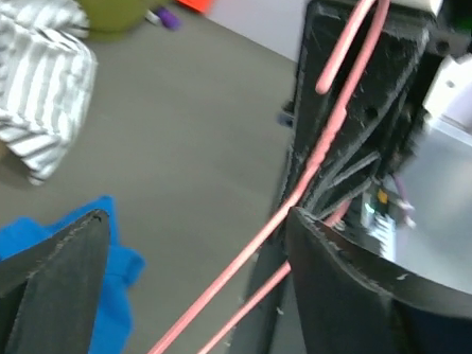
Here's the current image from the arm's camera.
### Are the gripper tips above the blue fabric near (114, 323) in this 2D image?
yes

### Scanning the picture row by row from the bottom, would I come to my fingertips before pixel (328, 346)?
no

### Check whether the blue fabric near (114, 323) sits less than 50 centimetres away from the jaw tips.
yes

